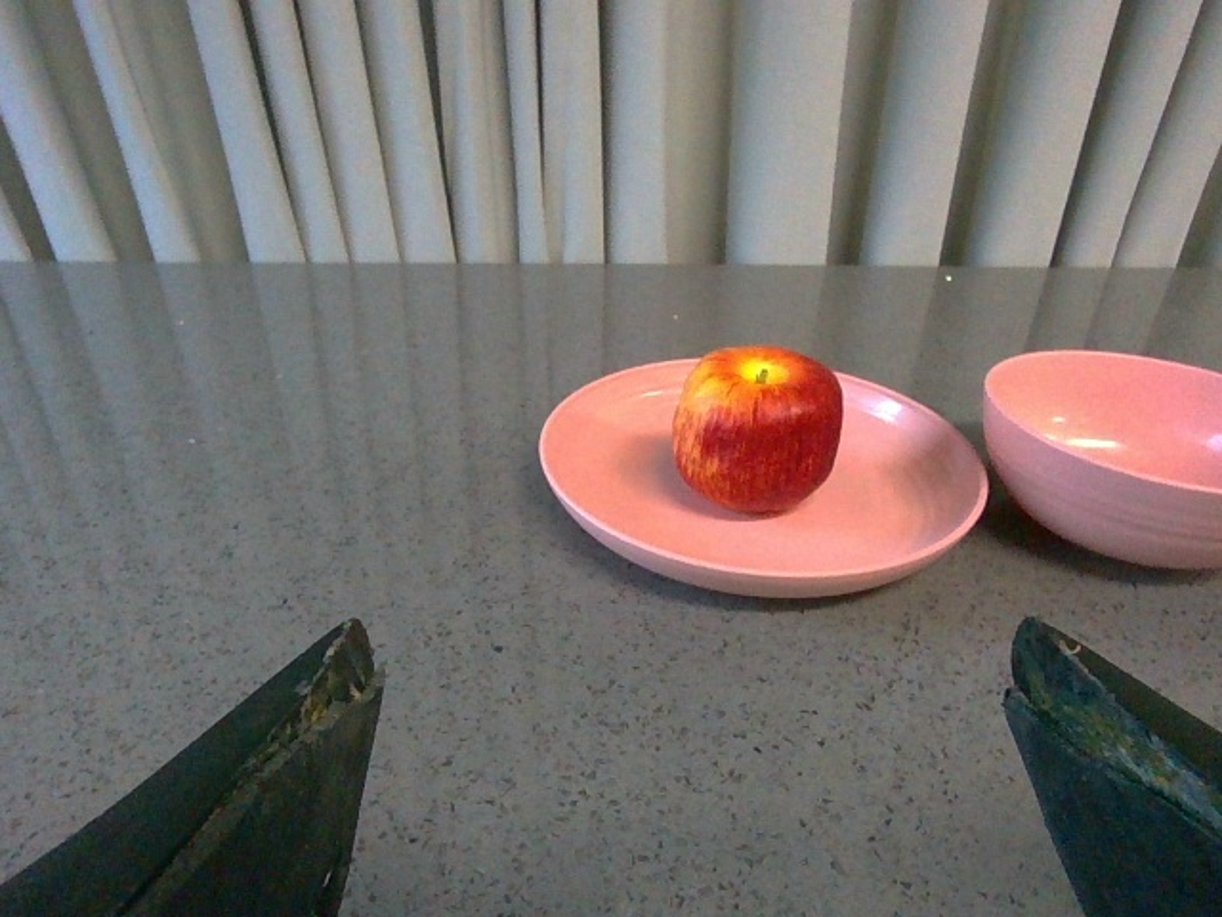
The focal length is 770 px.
**With the gripper opened to 5.5 in, will the apple fit between the fingers?**
Yes

**which is deeper the plate or the apple**
For the plate versus the apple, the deeper object is the plate.

